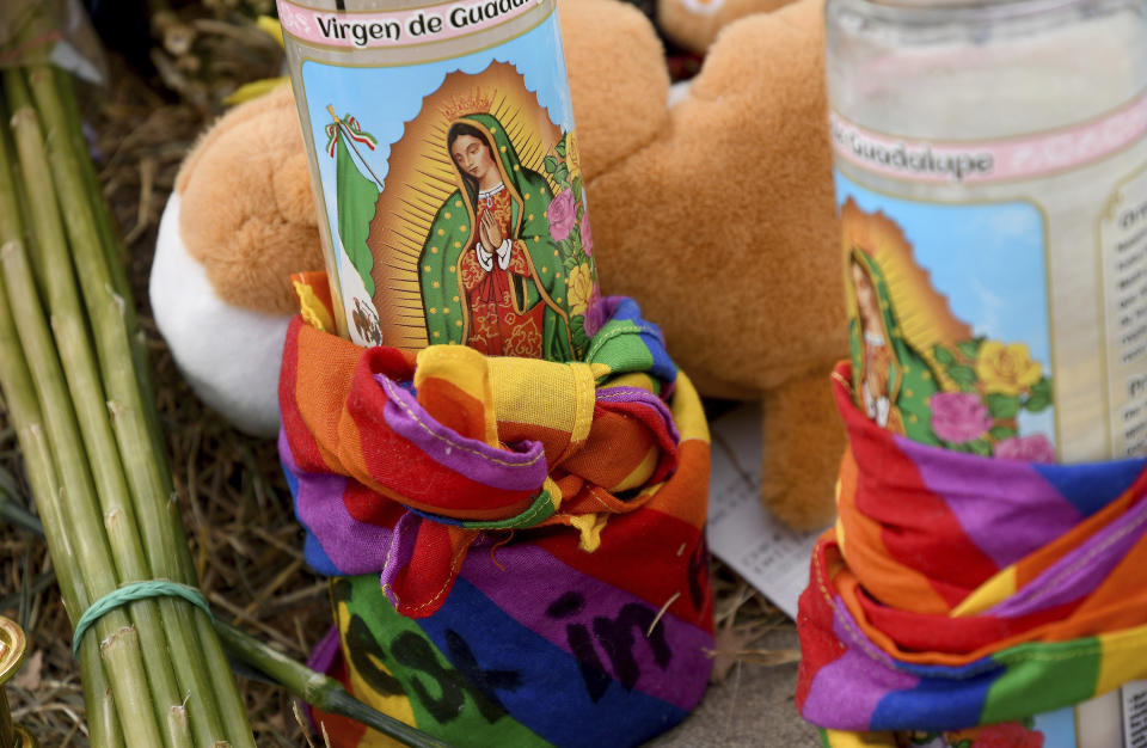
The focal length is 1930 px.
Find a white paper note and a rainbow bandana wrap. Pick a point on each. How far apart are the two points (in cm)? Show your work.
White paper note: pixel (750, 519), depth ~ 54.2 cm
Rainbow bandana wrap: pixel (505, 535), depth ~ 43.9 cm
Offset across the image ~ 6.5 cm
Depth offset = 54.2 - 43.9 = 10.3 cm
Straight-line distance = sqrt(offset across the image**2 + depth offset**2) = sqrt(6.5**2 + 10.3**2) = 12.2 cm
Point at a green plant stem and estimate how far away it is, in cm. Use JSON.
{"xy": [110, 255], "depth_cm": 53.3}
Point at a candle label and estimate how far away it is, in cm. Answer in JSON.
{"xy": [951, 322], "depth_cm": 36.2}
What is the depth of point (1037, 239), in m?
0.352
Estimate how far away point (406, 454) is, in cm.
40.7
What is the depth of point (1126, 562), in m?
0.364
